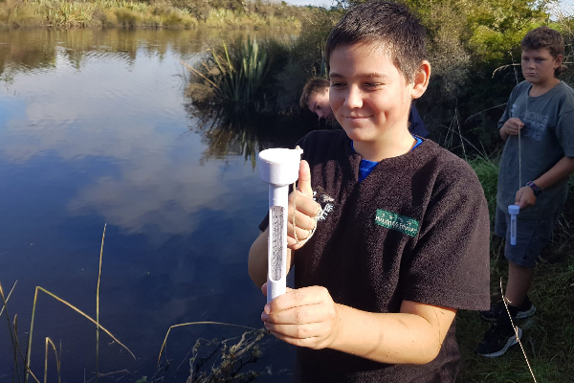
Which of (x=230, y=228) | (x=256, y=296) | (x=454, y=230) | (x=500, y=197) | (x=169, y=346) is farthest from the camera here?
(x=230, y=228)

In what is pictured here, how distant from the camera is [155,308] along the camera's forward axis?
4.39 meters

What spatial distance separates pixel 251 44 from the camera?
1293 cm

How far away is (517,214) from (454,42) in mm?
6241

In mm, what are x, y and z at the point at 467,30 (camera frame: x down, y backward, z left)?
(-2922, -8555, -3268)

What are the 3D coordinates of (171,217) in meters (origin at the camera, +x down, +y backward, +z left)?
(0.35, -6.29, 1.54)

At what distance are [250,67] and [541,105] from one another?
10.6 metres

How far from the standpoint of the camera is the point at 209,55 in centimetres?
1396

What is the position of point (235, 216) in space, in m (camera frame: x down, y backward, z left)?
(0.35, -6.43, 0.70)

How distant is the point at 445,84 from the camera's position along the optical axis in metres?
7.89

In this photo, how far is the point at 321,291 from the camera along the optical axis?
3.34 feet

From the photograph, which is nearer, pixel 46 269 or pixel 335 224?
pixel 335 224

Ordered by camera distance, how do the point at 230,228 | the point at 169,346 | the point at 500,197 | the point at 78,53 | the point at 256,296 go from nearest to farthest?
the point at 500,197 < the point at 169,346 < the point at 256,296 < the point at 230,228 < the point at 78,53

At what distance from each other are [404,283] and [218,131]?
10.7 meters

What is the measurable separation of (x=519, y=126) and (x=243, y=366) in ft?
8.63

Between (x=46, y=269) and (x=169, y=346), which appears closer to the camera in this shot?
(x=169, y=346)

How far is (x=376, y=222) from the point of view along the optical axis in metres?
1.38

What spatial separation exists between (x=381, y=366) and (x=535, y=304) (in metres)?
2.74

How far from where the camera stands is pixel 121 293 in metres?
4.59

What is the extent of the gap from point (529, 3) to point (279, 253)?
343 inches

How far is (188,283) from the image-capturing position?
484 cm

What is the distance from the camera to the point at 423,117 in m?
8.22

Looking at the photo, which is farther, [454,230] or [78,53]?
[78,53]
